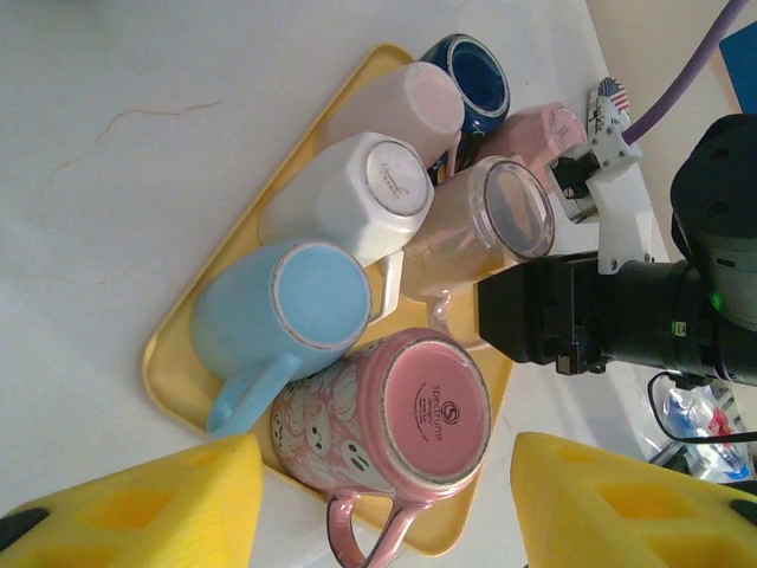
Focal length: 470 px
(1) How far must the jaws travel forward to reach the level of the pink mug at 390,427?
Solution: approx. 9.8 cm
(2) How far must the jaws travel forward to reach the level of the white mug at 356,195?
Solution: approx. 18.0 cm
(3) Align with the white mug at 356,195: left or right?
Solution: left
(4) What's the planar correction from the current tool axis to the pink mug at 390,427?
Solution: 0.3 cm right, 8.3 cm down
